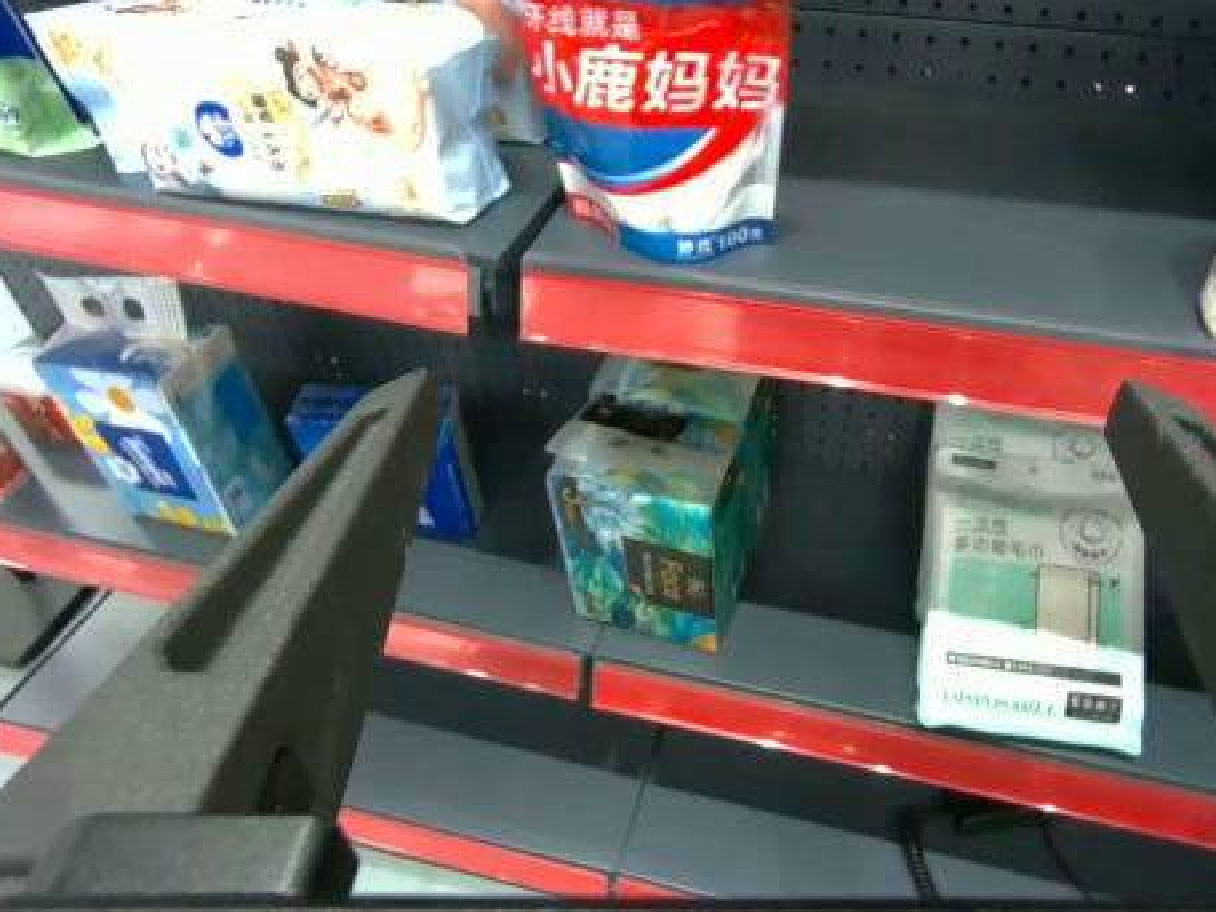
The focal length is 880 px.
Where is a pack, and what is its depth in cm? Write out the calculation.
Pixel: (652, 28)
Opposite edges: (545, 106), (782, 106)
Apparent size = 782 - 545 = 237 px
Physical size ≈ 12.5 cm
Depth = focal length × physical size / apparent size = 880 × 12.5 / 237 = 46.4 cm
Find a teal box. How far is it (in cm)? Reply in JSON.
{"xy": [156, 393], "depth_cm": 70.9}
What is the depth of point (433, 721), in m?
1.032
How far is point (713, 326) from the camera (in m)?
0.474
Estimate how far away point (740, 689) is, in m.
0.718
